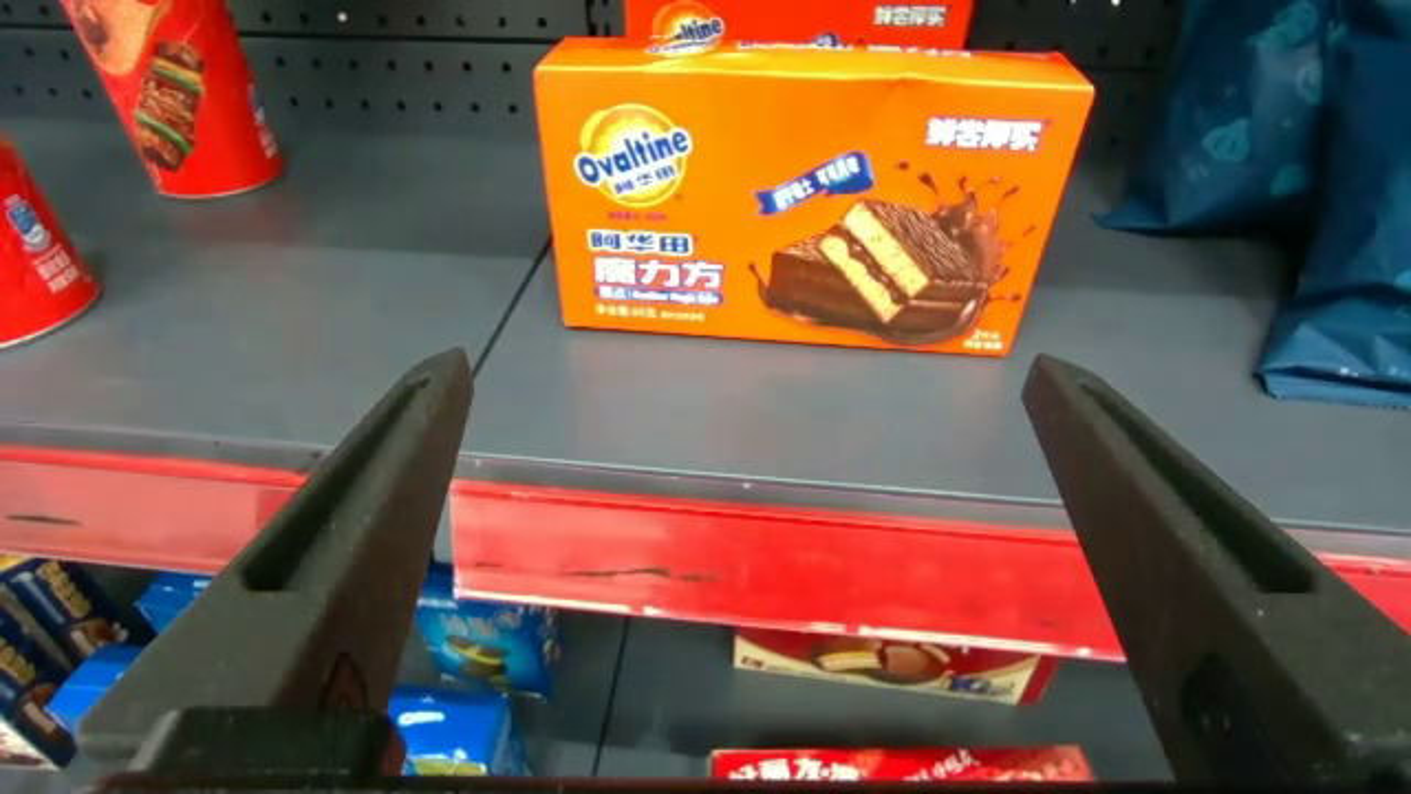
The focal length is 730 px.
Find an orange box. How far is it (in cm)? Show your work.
Location: (805, 190)
Opposite edges: (547, 185), (1056, 206)
Size in pixels = √((1056 − 547)² + (206 − 185)²) = 509 px
True size ≈ 16.5 cm
Distance = focal length × true size / size in pixels = 730 × 16.5 / 509 = 23.7 cm
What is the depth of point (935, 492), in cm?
21.8
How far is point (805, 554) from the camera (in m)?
0.221
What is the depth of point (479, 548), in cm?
23.0
